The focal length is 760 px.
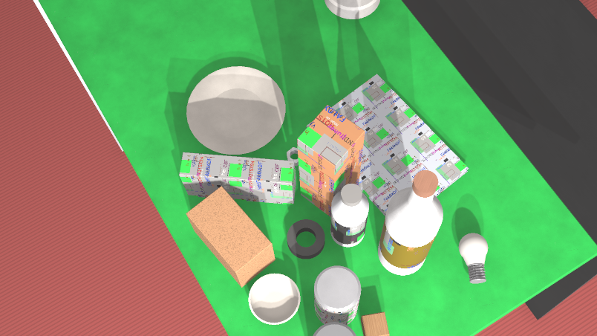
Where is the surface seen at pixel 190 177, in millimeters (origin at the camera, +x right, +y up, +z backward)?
(-166, -14, -1169)

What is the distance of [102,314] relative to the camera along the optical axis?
2.13 metres

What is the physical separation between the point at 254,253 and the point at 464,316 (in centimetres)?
33.8

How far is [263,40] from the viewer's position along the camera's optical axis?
1.36m

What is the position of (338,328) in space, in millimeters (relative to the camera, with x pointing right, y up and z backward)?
(54, -219, -1038)

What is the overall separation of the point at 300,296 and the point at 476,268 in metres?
0.27

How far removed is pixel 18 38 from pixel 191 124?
57.38 inches

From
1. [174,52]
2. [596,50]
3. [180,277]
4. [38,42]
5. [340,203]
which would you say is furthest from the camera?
[38,42]

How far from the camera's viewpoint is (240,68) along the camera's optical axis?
1323mm

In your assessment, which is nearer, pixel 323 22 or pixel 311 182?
pixel 311 182

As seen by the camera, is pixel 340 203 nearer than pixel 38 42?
Yes

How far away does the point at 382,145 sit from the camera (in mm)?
1262

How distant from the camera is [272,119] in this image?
128.8 centimetres

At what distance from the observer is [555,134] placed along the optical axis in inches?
58.97

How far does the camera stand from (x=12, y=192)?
2.28 metres

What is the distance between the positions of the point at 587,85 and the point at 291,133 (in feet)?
1.71

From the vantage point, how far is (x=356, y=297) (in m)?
1.05
